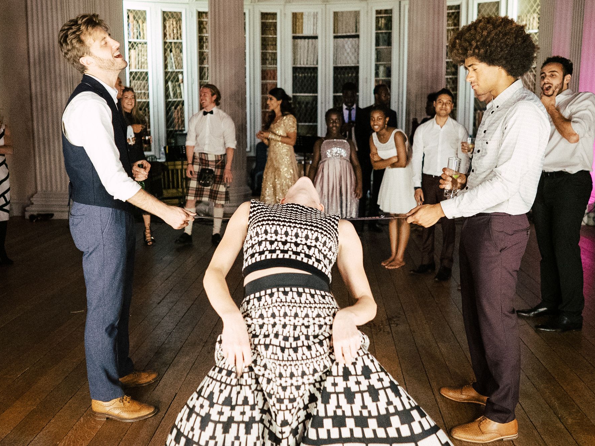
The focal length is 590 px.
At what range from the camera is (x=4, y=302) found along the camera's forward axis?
4.44m

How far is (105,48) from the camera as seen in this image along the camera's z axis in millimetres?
2541

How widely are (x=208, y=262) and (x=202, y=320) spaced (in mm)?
1663

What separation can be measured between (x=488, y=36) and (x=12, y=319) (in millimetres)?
3504

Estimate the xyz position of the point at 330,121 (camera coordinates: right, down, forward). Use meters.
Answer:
(0.35, -1.08, 6.31)

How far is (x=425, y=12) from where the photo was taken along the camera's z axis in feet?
26.5

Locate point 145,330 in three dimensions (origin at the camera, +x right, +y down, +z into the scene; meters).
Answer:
(-0.99, 0.70, 3.90)

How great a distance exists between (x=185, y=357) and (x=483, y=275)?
181 cm

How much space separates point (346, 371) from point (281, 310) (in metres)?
0.26

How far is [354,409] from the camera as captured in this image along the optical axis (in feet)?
5.48

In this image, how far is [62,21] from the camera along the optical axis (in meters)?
7.88

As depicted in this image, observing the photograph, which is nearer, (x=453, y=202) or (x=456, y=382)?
(x=453, y=202)

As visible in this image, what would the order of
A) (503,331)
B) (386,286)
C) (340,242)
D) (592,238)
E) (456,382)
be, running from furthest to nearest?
(592,238) > (386,286) > (456,382) > (503,331) > (340,242)

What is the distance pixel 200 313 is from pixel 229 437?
8.63 feet

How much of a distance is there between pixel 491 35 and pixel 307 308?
137 centimetres

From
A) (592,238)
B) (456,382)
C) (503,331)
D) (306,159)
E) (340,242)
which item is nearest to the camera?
(340,242)

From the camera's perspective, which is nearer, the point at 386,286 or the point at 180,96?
the point at 386,286

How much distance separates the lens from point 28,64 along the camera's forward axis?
8139 millimetres

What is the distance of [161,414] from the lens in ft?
9.09

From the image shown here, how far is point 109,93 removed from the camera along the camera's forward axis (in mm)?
2582

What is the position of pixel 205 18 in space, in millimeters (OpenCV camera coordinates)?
(-1665, -3717, 10795)

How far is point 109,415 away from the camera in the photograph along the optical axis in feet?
8.79

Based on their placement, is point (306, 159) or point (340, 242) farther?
point (306, 159)
